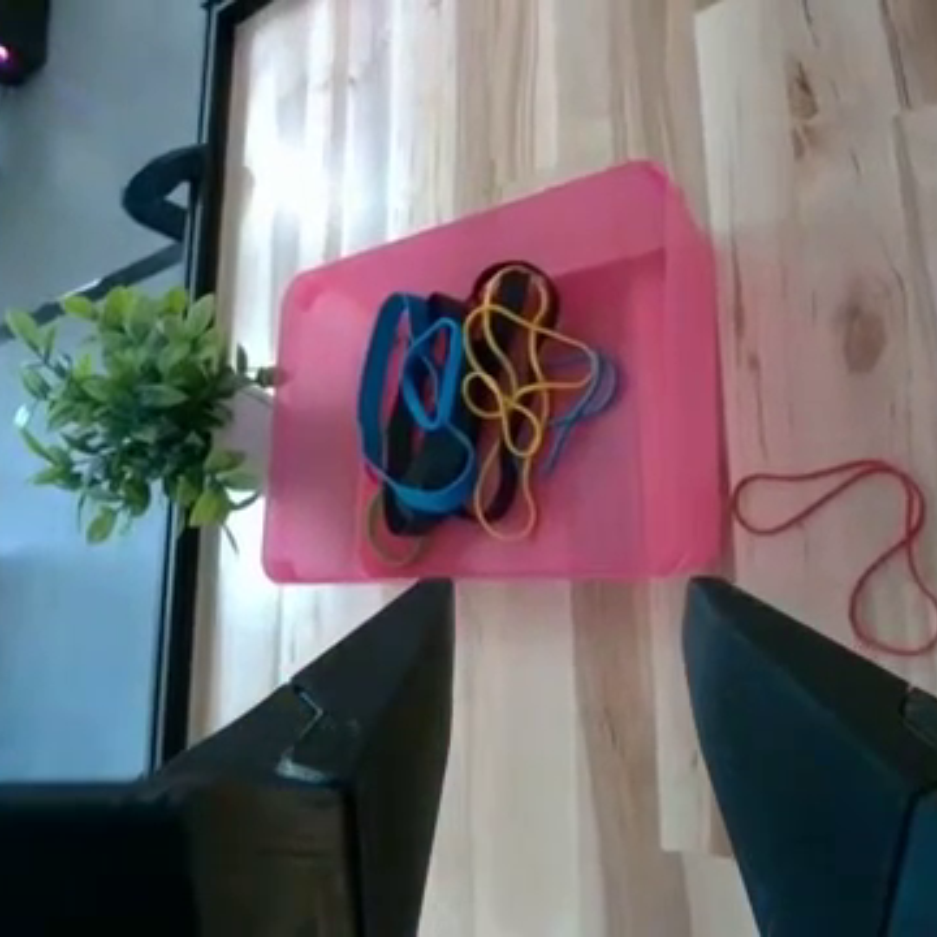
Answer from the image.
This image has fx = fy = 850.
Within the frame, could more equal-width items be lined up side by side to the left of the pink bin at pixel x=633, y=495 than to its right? Yes.
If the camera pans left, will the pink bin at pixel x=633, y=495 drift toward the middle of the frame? No.
